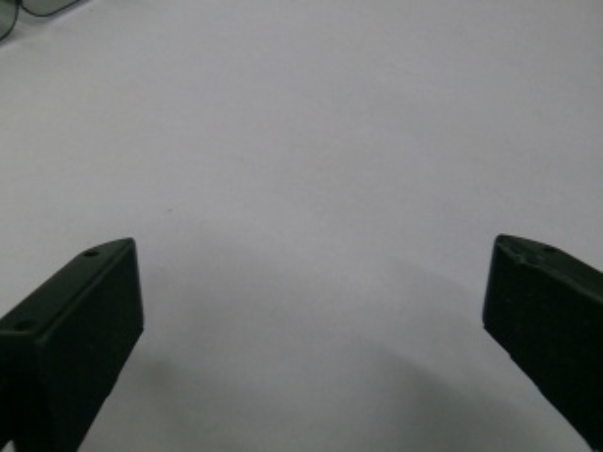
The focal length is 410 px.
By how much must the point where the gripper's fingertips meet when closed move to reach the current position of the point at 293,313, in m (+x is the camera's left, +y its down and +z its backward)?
(0.005, 0.020, -0.009)

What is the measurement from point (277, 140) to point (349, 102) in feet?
0.148

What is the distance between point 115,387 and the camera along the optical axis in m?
0.100

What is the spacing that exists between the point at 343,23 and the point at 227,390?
0.681ft

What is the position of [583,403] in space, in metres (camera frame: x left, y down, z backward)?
(-0.047, 0.030, -0.071)

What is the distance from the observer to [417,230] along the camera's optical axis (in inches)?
5.94

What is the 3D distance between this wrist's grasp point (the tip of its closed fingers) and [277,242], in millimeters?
25

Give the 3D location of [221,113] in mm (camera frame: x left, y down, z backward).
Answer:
(33, -46, -168)

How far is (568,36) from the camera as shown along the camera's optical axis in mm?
280

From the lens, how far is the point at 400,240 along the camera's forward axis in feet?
0.481

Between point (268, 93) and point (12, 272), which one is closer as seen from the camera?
point (12, 272)

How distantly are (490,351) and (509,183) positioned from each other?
3.15 inches

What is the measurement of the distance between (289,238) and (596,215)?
5.17 inches

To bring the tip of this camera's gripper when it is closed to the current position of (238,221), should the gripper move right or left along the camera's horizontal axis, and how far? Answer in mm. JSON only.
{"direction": "left", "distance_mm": 24}

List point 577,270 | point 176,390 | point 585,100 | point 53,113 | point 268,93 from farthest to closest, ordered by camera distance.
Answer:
point 585,100 → point 268,93 → point 53,113 → point 176,390 → point 577,270

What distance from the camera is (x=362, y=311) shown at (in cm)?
12.7

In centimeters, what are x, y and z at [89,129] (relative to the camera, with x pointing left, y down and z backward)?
(7.9, -3.6, -14.8)

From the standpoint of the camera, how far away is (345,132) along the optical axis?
17.5cm

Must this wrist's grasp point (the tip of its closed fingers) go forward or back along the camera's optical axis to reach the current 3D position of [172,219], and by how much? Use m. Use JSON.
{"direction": "forward", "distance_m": 0.020}

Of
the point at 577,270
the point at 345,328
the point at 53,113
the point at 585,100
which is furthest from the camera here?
the point at 585,100

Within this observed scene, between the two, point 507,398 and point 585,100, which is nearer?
point 507,398

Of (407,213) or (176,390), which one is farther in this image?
(407,213)

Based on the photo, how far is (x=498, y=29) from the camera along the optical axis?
266mm

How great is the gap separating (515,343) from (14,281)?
0.127 meters

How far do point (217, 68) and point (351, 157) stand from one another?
2.97 inches

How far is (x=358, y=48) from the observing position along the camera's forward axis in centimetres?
22.0

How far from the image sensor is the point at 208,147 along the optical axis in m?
0.155
